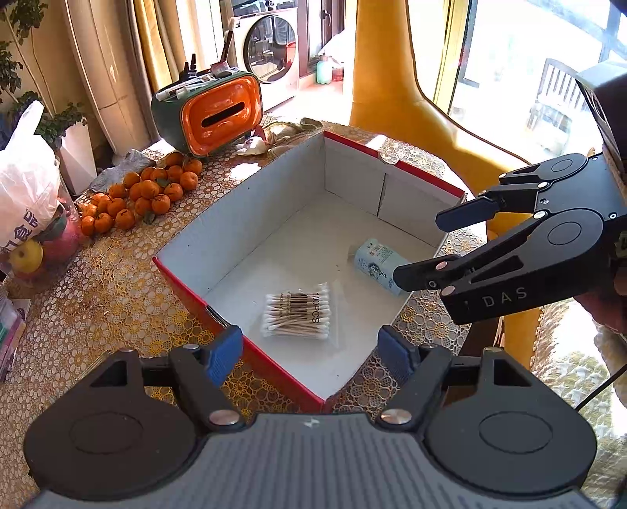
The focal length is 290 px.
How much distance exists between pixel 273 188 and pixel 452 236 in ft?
0.88

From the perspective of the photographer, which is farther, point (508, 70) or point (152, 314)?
point (508, 70)

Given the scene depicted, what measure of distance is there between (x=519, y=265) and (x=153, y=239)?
457 mm

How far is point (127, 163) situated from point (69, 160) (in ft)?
3.39

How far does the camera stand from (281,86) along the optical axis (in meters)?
1.71

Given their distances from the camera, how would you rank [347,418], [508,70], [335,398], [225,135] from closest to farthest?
[347,418]
[335,398]
[225,135]
[508,70]

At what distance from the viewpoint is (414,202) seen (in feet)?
1.17

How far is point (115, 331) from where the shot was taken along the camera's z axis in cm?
32.0

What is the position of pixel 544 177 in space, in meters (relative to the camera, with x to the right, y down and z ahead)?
(0.150, -0.055, 0.140)

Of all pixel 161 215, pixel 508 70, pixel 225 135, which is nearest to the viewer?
pixel 161 215

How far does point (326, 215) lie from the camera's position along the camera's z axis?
0.42 meters

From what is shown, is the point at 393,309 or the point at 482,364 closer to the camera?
the point at 482,364

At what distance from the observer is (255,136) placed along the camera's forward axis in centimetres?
56.3

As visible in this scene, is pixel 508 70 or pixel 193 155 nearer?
pixel 193 155

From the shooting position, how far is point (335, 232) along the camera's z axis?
1.326 feet

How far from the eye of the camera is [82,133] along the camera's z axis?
3.510 feet

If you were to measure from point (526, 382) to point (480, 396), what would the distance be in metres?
0.02

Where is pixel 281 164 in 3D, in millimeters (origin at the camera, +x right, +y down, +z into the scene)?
(-37, -119, 345)

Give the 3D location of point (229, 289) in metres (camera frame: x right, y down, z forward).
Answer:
(-0.101, 0.034, 0.353)

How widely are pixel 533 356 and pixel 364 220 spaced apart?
44.3 centimetres

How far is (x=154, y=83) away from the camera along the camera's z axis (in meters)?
1.05

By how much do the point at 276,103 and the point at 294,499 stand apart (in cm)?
204.5

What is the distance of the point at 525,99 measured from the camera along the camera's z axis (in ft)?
4.91
